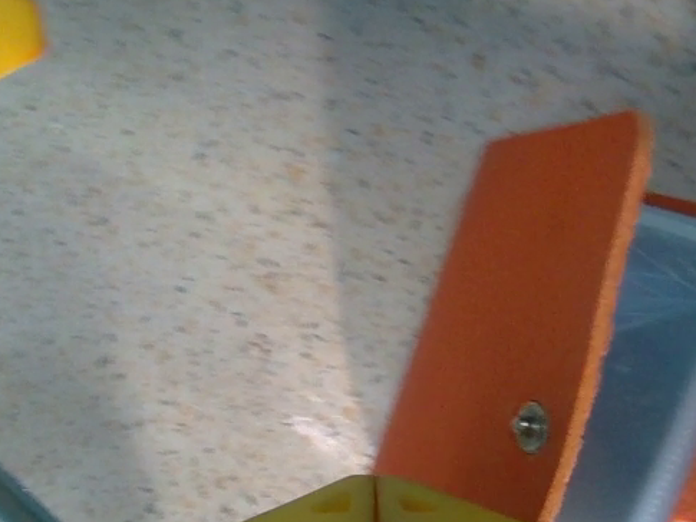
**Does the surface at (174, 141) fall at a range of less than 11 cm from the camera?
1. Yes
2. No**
2

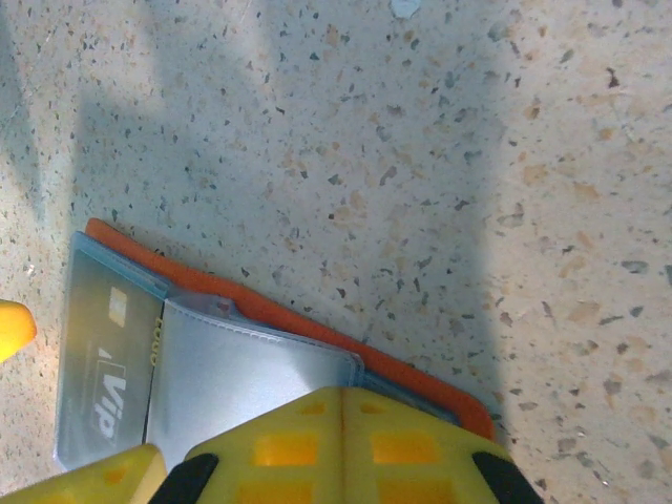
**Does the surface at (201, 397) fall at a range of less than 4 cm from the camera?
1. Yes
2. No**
2

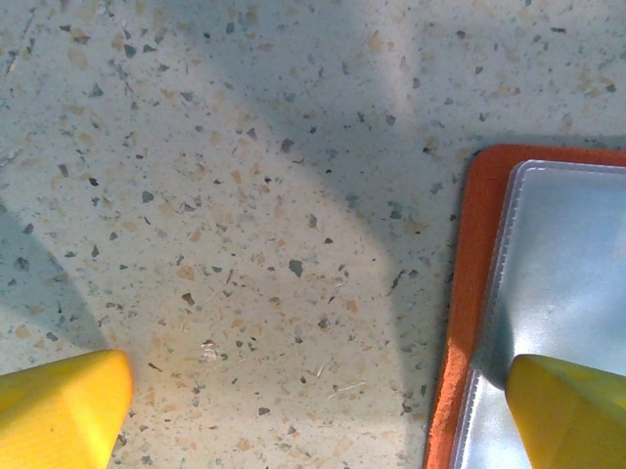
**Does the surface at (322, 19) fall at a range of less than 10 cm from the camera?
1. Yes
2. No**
1

